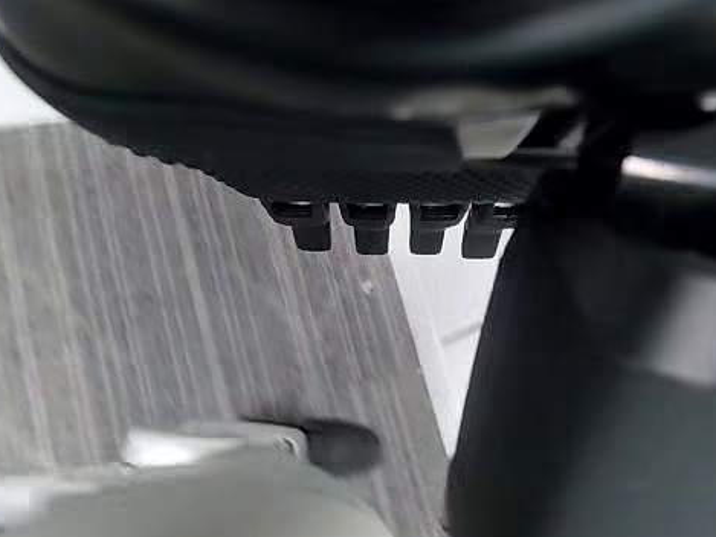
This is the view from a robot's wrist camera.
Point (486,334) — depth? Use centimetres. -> 6.1 cm
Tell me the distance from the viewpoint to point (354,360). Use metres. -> 0.633 m
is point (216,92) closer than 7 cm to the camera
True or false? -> true
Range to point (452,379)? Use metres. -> 0.551 m
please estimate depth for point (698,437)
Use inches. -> 1.6 in
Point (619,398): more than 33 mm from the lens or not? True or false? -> true
